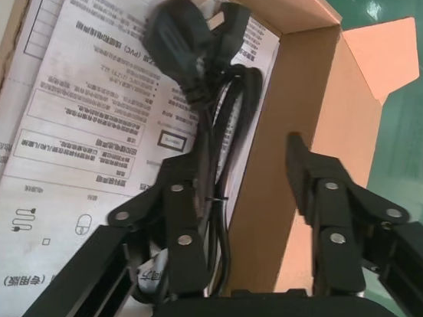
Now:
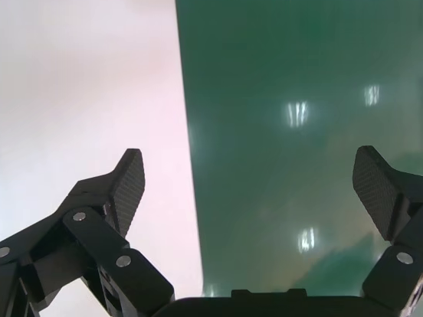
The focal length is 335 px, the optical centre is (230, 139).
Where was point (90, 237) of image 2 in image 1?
on the gripper
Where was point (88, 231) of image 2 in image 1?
on the gripper
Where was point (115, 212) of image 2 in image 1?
on the gripper
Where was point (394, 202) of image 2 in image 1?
on the gripper
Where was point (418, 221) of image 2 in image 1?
on the gripper
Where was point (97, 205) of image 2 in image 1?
on the gripper
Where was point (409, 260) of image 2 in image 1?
on the gripper
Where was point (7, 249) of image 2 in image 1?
on the gripper
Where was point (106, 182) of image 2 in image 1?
on the gripper
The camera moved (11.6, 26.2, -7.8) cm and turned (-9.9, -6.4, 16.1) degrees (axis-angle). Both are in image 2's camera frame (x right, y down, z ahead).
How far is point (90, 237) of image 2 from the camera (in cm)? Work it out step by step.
Same point in image 1: it moves with the camera, so can't triangulate
Estimated depth ~ 8.9 cm
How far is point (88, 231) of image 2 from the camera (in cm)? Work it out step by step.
Same point in image 1: it moves with the camera, so can't triangulate
Estimated depth ~ 9.1 cm
